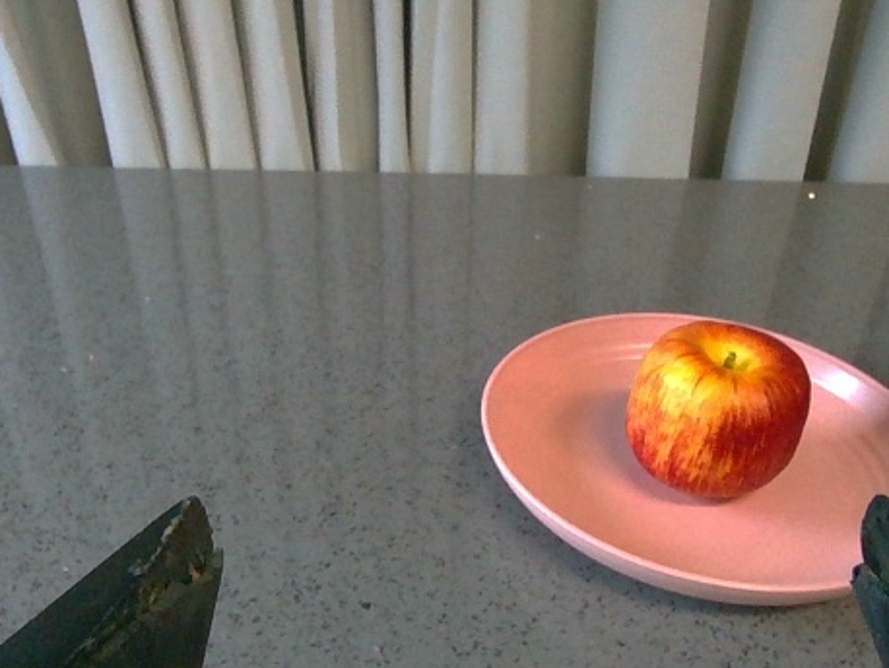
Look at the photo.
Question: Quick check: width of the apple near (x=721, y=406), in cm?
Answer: about 6.7 cm

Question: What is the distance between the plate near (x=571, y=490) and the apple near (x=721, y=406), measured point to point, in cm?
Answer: about 7.5 cm

